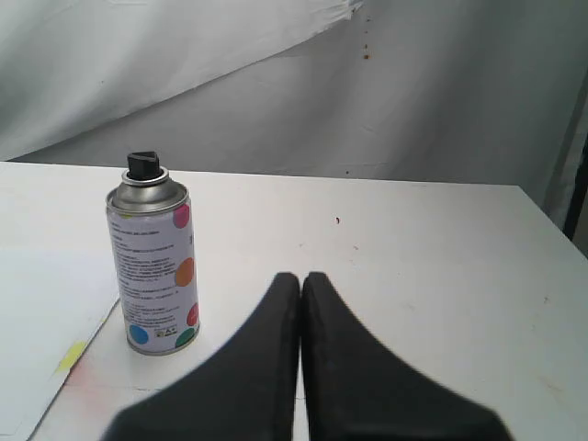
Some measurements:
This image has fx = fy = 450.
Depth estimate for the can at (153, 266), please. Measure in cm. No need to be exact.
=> 33
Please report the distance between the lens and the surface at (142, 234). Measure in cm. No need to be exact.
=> 32
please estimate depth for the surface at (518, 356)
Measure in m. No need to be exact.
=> 0.39
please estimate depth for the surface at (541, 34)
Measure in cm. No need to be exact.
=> 91
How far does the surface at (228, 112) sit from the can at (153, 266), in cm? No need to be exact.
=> 67
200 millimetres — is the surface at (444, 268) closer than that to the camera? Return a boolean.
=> false
